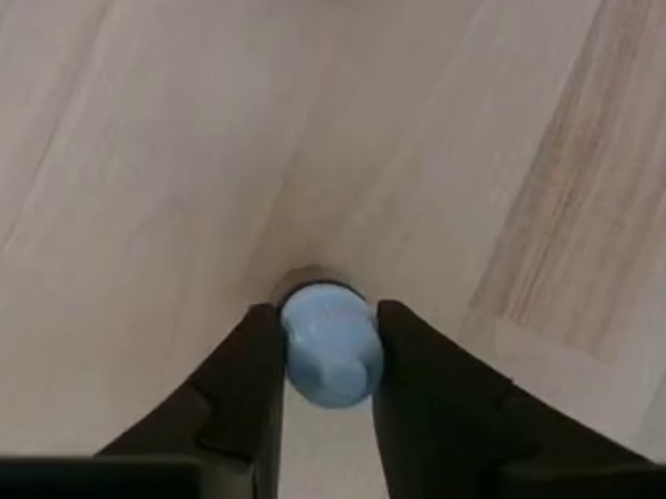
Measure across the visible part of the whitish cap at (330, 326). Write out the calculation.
Real size ≈ 2.1 cm
Edges: (325, 280), (340, 408)
Size in the image = sqrt((340 - 325)^2 + (408 - 280)^2) = 129 px
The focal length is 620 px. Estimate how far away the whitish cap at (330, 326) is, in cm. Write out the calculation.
Distance from the camera = focal length * real size / size in the image = 620 * 2.1 / 129 = 10.1 cm
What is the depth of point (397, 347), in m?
0.09
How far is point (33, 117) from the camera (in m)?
0.12
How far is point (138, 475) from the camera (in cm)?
3.4
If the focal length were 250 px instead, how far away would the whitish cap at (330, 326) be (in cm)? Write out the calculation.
Distance from the camera = focal length * real size / size in the image = 250 * 2.1 / 129 = 4.1 cm
